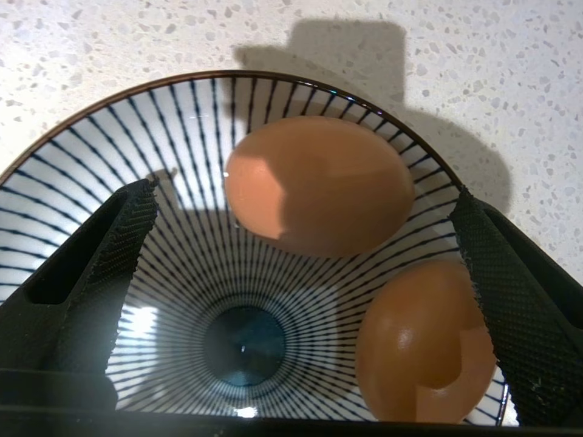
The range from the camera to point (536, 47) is 17.4 cm.
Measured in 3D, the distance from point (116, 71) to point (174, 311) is 9.1 cm.
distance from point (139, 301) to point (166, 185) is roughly 4.4 cm
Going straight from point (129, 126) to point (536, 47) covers 17.1 cm.
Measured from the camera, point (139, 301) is 14.2 cm away.
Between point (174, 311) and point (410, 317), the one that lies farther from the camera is point (174, 311).
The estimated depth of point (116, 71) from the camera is 13.9 cm.
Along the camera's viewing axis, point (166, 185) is 13.8 cm out.
